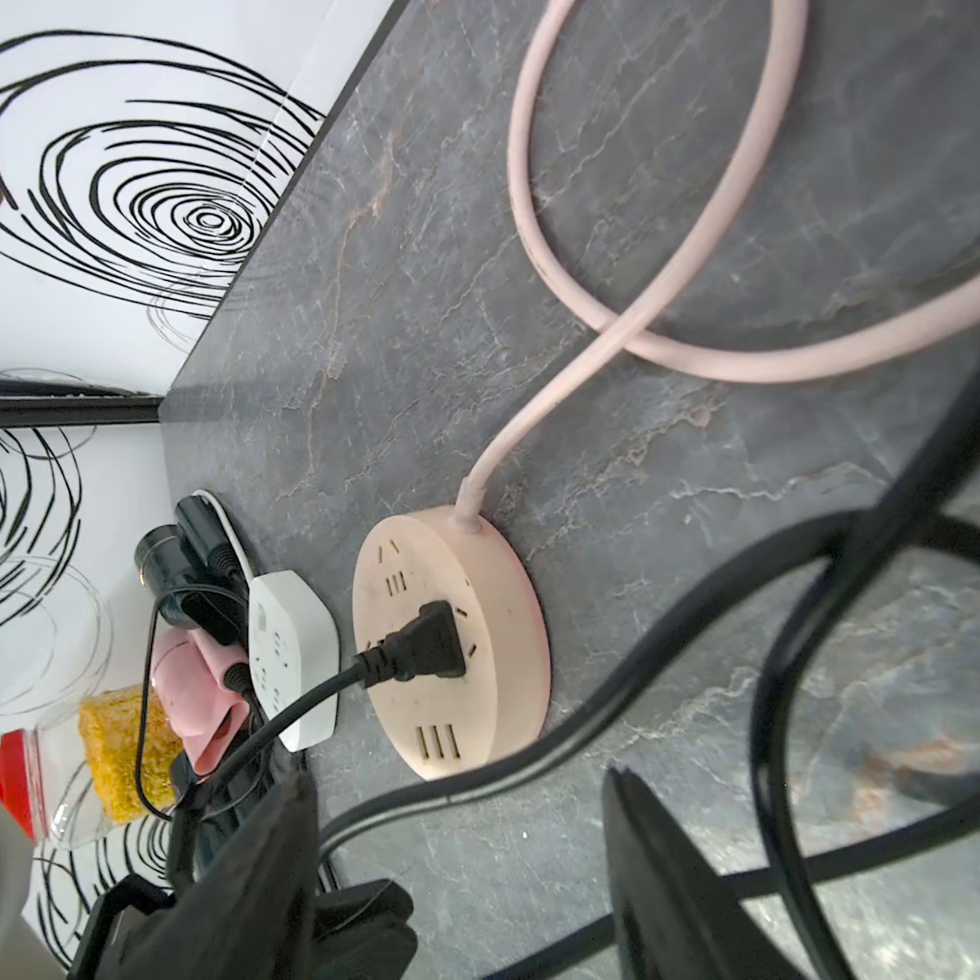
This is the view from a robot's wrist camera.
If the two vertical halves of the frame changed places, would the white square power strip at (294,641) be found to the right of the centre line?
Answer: Yes
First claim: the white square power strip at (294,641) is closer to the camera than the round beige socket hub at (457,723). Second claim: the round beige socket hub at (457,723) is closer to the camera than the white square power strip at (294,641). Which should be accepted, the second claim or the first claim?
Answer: The second claim
